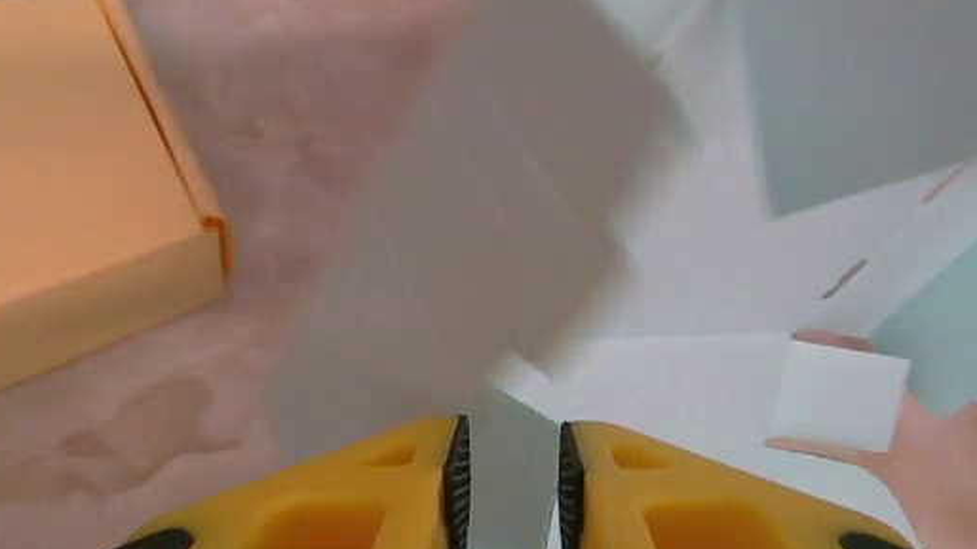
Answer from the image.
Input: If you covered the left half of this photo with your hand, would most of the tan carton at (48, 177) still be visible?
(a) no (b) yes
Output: (a)
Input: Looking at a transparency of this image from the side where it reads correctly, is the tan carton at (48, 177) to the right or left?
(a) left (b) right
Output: (a)
